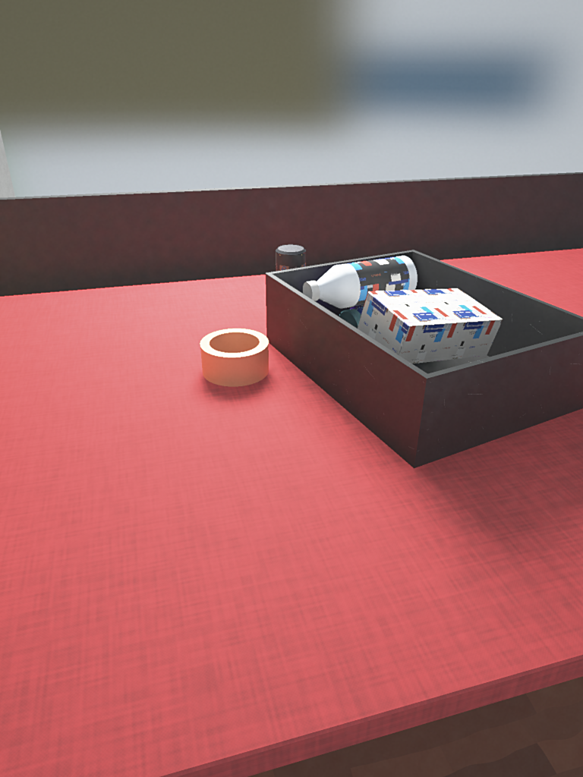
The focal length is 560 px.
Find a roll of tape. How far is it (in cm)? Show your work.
Location: (235, 363)
Edge pixels: (201, 357), (268, 357)
Span in the image = 268 − 201 = 67 px
True span ≈ 9.8 cm
Depth = focal length × true span ÷ span in the image = 560 × 9.8 ÷ 67 = 81.9 cm
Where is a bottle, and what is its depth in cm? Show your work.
Location: (362, 280)
Edge pixels: (302, 292), (416, 275)
Span in the image = √((416 − 302)² + (292 − 275)²) = 115 px
True span ≈ 18.8 cm
Depth = focal length × true span ÷ span in the image = 560 × 18.8 ÷ 115 = 91.5 cm
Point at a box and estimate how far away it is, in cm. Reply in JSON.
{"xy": [429, 324], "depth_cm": 71.2}
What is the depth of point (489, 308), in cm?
88.9
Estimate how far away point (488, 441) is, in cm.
70.8
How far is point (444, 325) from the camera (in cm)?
72.5
